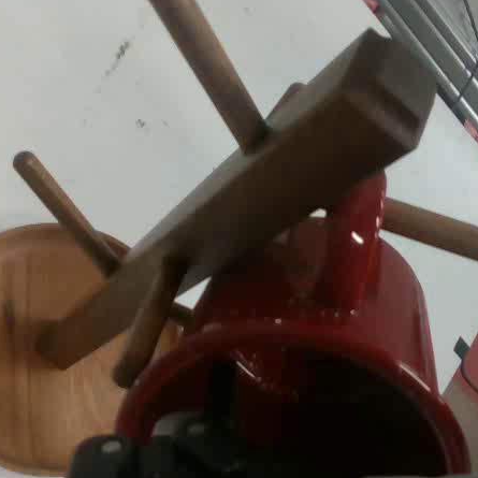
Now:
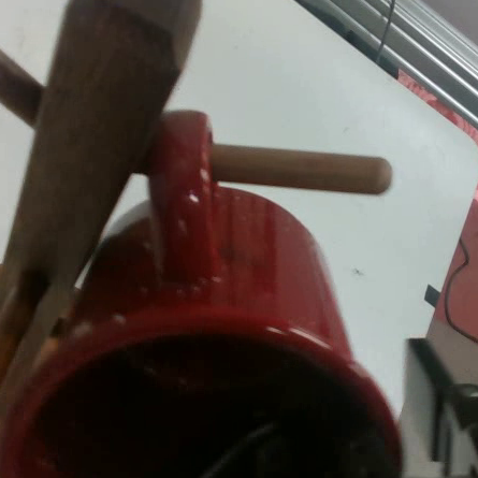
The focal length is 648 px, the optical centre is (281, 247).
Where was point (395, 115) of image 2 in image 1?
[462, 167]
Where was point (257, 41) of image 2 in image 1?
hidden
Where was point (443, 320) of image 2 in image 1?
hidden
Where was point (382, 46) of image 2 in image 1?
[460, 98]
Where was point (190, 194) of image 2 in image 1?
[367, 239]
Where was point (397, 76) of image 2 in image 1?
[462, 126]
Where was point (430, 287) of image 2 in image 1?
[461, 339]
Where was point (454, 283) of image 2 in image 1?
hidden
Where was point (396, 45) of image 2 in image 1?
[472, 98]
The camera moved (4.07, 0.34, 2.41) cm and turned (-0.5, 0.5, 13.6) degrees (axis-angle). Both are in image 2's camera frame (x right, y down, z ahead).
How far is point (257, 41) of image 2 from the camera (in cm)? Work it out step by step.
Same point in image 1: hidden, so can't triangulate
Estimated depth ≈ 60.1 cm
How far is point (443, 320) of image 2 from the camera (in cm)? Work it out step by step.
Same point in image 1: hidden, so can't triangulate
Estimated depth ≈ 129.9 cm
